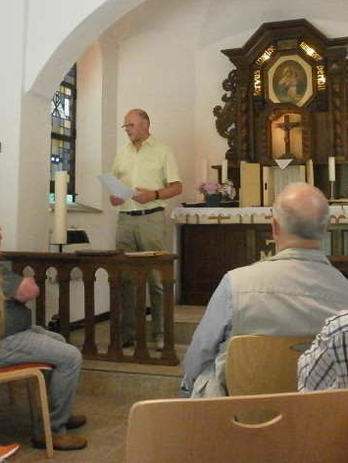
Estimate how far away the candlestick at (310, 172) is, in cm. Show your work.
Endpoints: (309, 159), (311, 184)
Actual span ≈ 30.7 cm
Span in pixels = √((311 − 309)² + (184 − 159)²) = 25 px
Focal length ≈ 580 px
Distance from the camera = focal length × actual span / span in pixels = 580 × 30.7 / 25 = 712.2 cm
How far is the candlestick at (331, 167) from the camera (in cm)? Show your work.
Endpoints: (331, 156), (332, 182)
Actual span ≈ 29.5 cm
Span in pixels = √((332 − 331)² + (182 − 156)²) = 26 px
Distance from the camera = focal length × actual span / span in pixels = 580 × 29.5 / 26 = 658.1 cm
